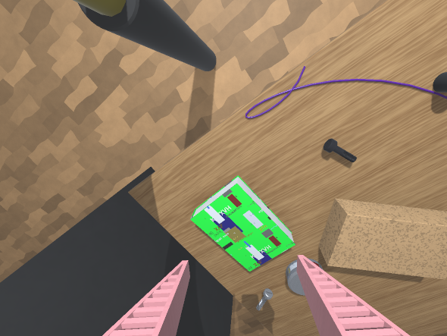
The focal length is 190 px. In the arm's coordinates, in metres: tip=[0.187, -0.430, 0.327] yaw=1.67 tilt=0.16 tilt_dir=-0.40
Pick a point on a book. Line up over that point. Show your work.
Book: at (243, 224)
Spot straight below the gripper: (248, 136)
Error right in the picture ~ -0.010 m
Error up in the picture ~ -0.164 m
Picture right, in the arm's axes = (cos(yaw), sin(yaw)) = (cos(1.67), sin(1.67)) = (-0.099, 0.995)
Picture up, in the arm's axes = (-sin(yaw), cos(yaw)) = (-0.995, -0.099)
Move = error right * picture right + error up * picture up = -0.010 * (-0.099, 0.995) + (-0.164) * (-0.995, -0.099) = (0.164, 0.006) m
Target = tip + move = (0.187, -0.430) + (0.164, 0.006) = (0.351, -0.424) m
Distance to move = sqrt(0.164**2 + 0.006**2) = 0.164 m
Lined up before the move (within 0.02 m)? 0.164 >= 0.02, so no
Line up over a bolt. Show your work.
Bolt: at (332, 146)
Spot straight below the gripper: (248, 136)
Error right in the picture ~ 0.140 m
Error up in the picture ~ -0.014 m
Picture right, in the arm's axes = (cos(yaw), sin(yaw)) = (cos(1.67), sin(1.67)) = (-0.099, 0.995)
Picture up, in the arm's axes = (-sin(yaw), cos(yaw)) = (-0.995, -0.099)
Move = error right * picture right + error up * picture up = 0.140 * (-0.099, 0.995) + (-0.014) * (-0.995, -0.099) = (0.000, 0.141) m
Target = tip + move = (0.187, -0.430) + (0.000, 0.141) = (0.187, -0.289) m
Distance to move = sqrt(0.000**2 + 0.141**2) = 0.141 m
Lined up before the move (within 0.02 m)? 0.141 >= 0.02, so no
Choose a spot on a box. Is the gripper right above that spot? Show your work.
Box: at (395, 239)
Spot straight below the gripper: (248, 136)
Error right in the picture ~ 0.263 m
Error up in the picture ~ -0.178 m
Picture right, in the arm's axes = (cos(yaw), sin(yaw)) = (cos(1.67), sin(1.67)) = (-0.099, 0.995)
Picture up, in the arm's axes = (-sin(yaw), cos(yaw)) = (-0.995, -0.099)
Move = error right * picture right + error up * picture up = 0.263 * (-0.099, 0.995) + (-0.178) * (-0.995, -0.099) = (0.151, 0.279) m
Target = tip + move = (0.187, -0.430) + (0.151, 0.279) = (0.338, -0.151) m
Distance to move = sqrt(0.151**2 + 0.279**2) = 0.317 m
Lined up (within 0.02 m)? 0.317 >= 0.02, so no
